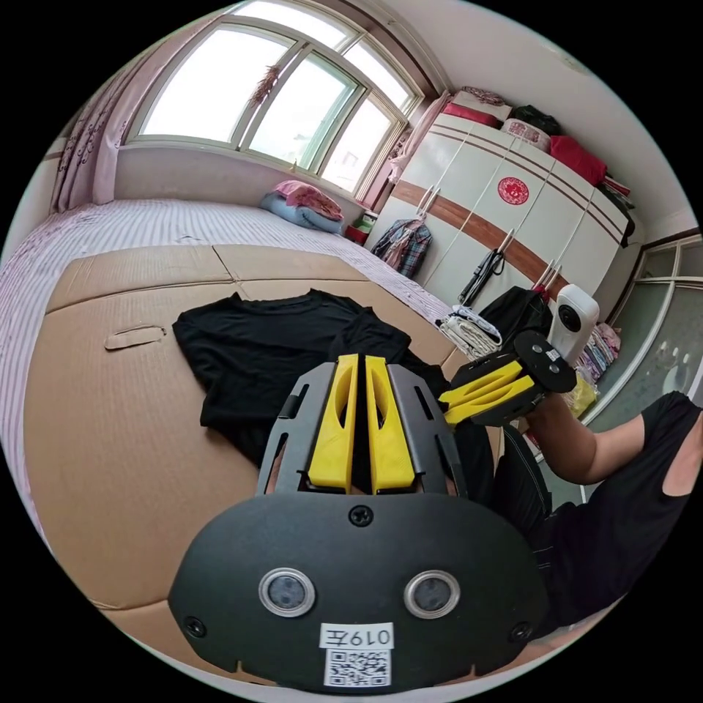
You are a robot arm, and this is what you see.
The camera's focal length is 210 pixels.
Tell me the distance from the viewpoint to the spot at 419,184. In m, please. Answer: 2.528 meters.
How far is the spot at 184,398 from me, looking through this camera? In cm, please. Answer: 28.2 centimeters.
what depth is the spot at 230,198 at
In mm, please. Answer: 1681 millimeters.
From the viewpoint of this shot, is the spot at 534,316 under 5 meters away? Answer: Yes.
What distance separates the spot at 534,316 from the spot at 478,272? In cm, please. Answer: 95.9 centimeters.
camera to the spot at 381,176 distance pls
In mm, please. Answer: 2978 millimeters.
